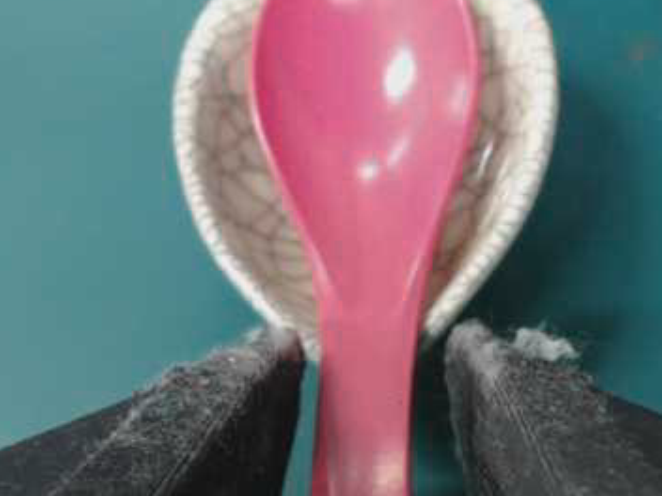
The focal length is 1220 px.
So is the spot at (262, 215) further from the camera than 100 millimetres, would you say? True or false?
True
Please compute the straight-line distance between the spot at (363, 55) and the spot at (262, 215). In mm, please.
31 millimetres
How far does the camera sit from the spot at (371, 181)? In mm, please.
192 millimetres
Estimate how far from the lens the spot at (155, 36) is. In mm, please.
252 millimetres
